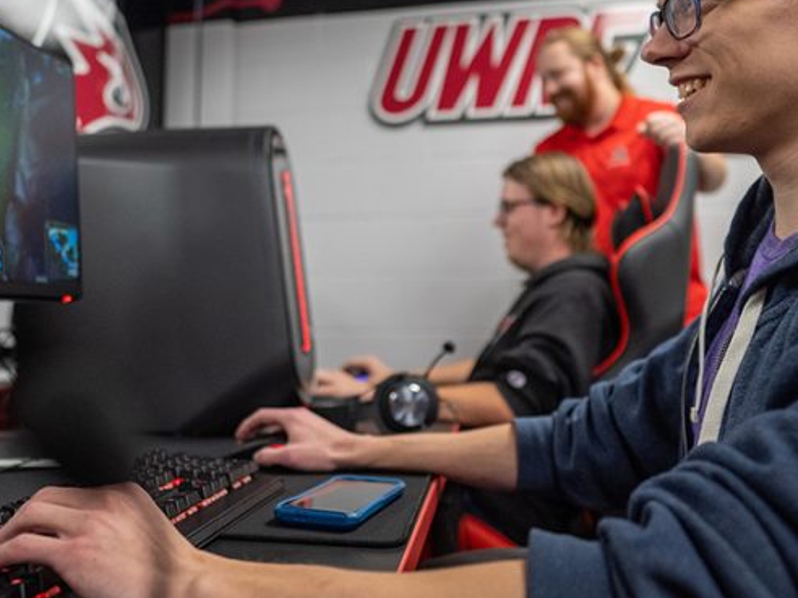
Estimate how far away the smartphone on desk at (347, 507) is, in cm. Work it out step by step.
Endpoints: (276, 503), (392, 503)
Real span: about 10.2 cm
Apparent span = 392 - 276 = 116 px
Focal length: about 850 px
Depth = focal length * real span / apparent span = 850 * 10.2 / 116 = 74.7 cm
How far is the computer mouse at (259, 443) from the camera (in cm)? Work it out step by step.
Endpoints: (227, 458), (283, 431)
Real span: about 7.7 cm
Apparent span = sqrt((283 - 227)^2 + (458 - 431)^2) = 62 px
Depth = focal length * real span / apparent span = 850 * 7.7 / 62 = 105.6 cm
